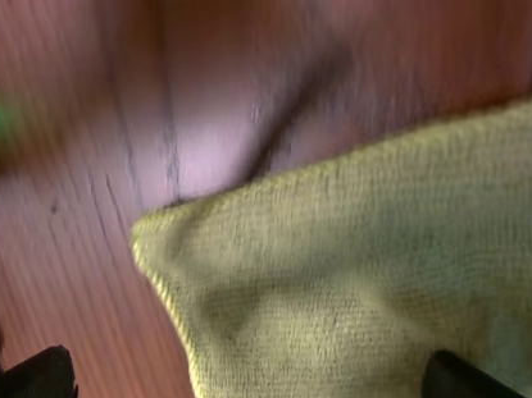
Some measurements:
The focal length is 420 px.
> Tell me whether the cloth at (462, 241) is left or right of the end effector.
right
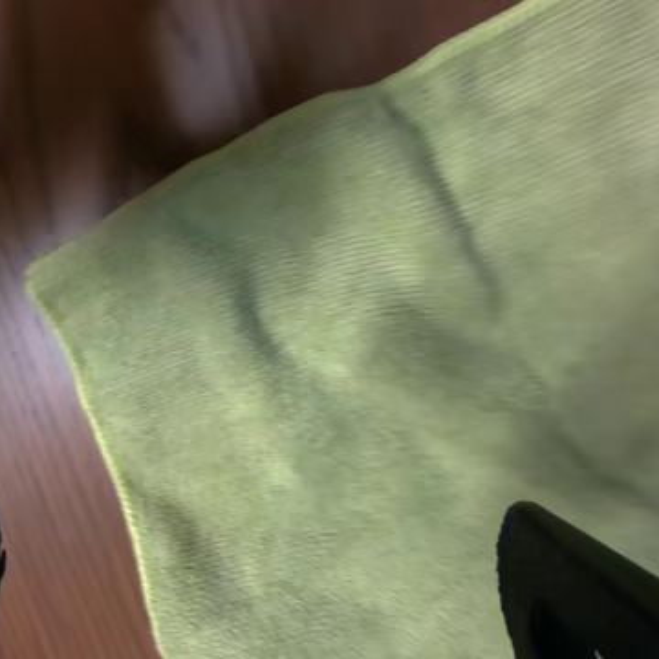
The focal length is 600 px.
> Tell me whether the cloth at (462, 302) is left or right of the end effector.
right
